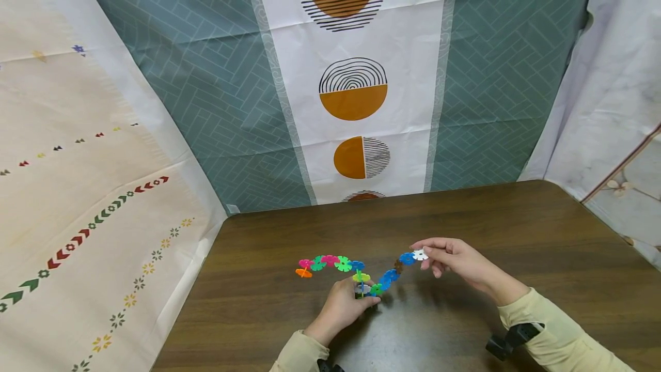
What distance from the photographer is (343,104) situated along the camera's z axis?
56.8cm

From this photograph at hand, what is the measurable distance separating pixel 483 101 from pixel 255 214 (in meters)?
0.715

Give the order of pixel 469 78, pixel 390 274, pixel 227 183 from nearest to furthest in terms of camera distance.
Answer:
1. pixel 390 274
2. pixel 469 78
3. pixel 227 183

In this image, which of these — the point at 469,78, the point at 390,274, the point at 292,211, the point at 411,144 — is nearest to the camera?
the point at 390,274

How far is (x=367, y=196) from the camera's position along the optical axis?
75.7 centimetres

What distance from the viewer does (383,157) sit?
660 mm

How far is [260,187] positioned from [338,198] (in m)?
0.237

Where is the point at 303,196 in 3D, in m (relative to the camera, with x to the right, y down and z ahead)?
(-0.093, 0.032, 0.753)

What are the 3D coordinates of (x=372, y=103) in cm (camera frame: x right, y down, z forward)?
(9.1, -21.5, 56.6)

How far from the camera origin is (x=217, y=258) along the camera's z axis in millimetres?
666

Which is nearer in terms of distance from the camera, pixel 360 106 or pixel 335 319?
pixel 335 319

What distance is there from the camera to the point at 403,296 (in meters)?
0.509

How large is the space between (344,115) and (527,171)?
541mm

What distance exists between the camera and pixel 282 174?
681 mm

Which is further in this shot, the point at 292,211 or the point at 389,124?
the point at 292,211

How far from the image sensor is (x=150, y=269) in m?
0.547

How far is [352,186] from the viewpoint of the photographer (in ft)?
2.366

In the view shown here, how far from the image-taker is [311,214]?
75.5 centimetres

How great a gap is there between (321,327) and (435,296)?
24.7 cm

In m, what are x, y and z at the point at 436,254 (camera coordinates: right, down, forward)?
(0.182, 0.132, 0.431)

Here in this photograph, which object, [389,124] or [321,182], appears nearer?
[389,124]

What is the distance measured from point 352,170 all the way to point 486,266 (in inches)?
15.60

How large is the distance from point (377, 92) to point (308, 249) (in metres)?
0.464
